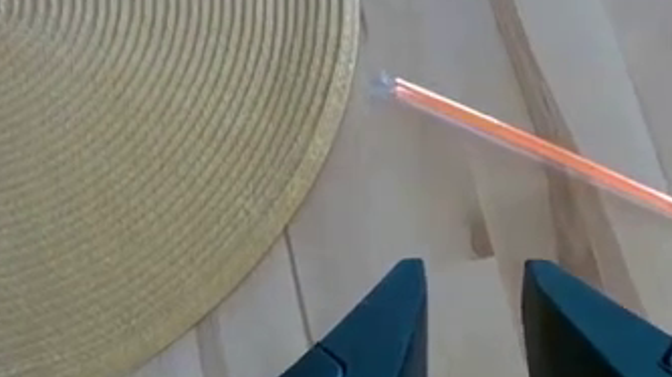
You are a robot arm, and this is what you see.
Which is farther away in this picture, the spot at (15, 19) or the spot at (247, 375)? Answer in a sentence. Depth comparison of the spot at (15, 19) and the spot at (247, 375): the farther is the spot at (15, 19).
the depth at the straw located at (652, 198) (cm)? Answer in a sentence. The straw located at (652, 198) lies at roughly 28.4 cm from the camera.
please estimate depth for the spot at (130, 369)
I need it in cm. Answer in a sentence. Seen from the camera, the spot at (130, 369) lies at a depth of 27.9 cm.
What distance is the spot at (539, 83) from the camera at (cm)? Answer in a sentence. Relative to the camera, the spot at (539, 83) sits at a depth of 30.2 cm.
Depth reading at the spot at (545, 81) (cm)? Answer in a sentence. The camera is separated from the spot at (545, 81) by 30.2 cm.
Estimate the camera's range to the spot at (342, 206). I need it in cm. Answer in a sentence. The spot at (342, 206) is at a depth of 29.2 cm.
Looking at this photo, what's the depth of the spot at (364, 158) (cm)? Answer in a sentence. The estimated depth of the spot at (364, 158) from the camera is 29.7 cm.
